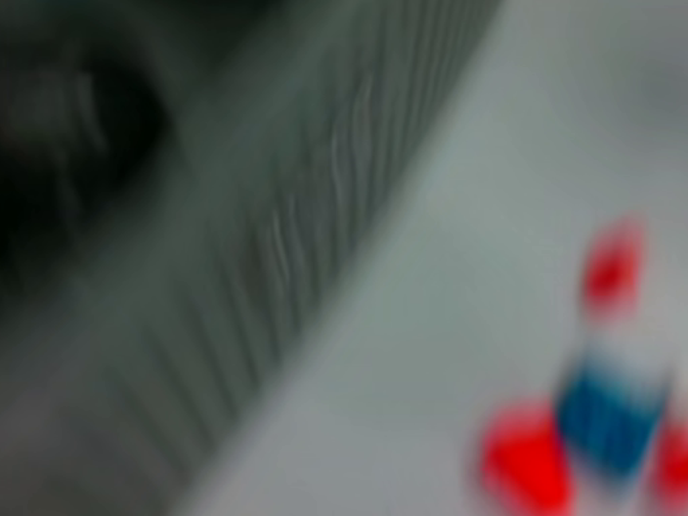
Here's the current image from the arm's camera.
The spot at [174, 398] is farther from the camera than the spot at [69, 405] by 48 mm.
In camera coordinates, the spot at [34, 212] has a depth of 284 mm.
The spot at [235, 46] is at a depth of 311 mm.
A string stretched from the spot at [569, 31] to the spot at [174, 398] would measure 211 mm.
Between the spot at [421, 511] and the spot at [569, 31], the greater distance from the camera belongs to the spot at [569, 31].
